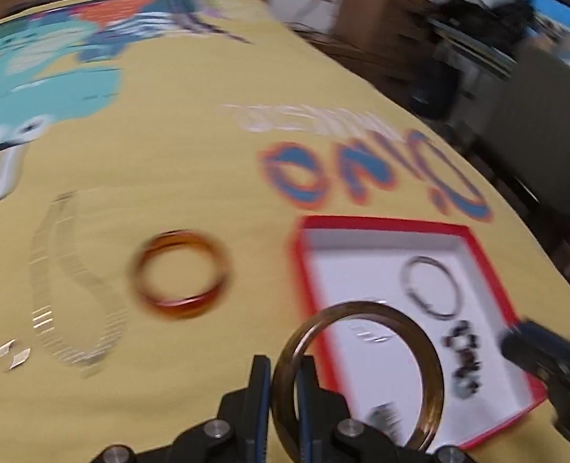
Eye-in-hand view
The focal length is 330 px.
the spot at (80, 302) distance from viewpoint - 20.9 centimetres
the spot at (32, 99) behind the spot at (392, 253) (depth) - 10.4 centimetres
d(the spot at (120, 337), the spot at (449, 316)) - 28.6 centimetres
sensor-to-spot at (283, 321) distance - 23.7 centimetres
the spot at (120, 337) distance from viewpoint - 20.0 centimetres
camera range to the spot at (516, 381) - 23.5 centimetres
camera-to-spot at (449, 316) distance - 28.0 centimetres
